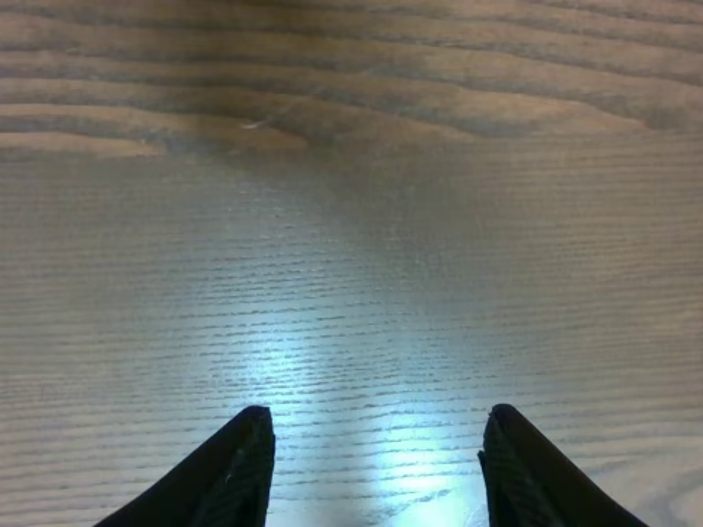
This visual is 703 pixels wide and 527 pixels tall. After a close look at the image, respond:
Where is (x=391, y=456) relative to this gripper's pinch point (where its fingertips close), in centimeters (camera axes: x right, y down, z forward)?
(1.8, 6.6, 15.0)

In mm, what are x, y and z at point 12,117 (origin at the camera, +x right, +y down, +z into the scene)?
(-135, -58, 194)

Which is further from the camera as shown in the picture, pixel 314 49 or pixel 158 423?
pixel 158 423

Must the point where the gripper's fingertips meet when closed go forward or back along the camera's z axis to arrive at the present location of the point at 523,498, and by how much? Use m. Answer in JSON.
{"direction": "back", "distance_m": 0.026}

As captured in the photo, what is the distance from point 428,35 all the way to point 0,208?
7.60 inches

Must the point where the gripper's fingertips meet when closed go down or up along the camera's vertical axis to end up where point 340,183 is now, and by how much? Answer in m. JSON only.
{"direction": "up", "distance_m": 0.069}

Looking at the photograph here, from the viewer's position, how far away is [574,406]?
251 millimetres

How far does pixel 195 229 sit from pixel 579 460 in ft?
0.775

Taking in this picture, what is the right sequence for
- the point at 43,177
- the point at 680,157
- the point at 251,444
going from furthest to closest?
the point at 680,157 > the point at 43,177 > the point at 251,444

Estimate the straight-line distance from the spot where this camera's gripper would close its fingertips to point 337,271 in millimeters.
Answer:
130

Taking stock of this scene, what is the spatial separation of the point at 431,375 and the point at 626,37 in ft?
0.604

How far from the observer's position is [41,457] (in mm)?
225

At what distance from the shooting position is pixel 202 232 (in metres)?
0.211

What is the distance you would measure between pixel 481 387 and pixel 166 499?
0.206 m

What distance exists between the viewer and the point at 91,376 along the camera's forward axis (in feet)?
0.720

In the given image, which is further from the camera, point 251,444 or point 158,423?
point 158,423

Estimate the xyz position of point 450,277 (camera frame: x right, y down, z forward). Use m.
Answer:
(0.048, 0.007, 0.228)

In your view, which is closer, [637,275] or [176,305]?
[176,305]

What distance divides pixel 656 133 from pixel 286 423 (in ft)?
0.753

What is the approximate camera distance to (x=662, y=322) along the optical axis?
24.6 cm

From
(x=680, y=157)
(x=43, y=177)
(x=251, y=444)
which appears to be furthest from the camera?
(x=680, y=157)

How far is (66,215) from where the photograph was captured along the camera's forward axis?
0.204 m

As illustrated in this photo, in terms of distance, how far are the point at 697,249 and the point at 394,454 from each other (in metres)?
0.191

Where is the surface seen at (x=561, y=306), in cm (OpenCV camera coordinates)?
(10.7, 2.2, 23.7)

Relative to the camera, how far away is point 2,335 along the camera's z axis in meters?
0.211

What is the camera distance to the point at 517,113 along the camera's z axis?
215 millimetres

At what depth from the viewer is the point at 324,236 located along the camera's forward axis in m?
0.217
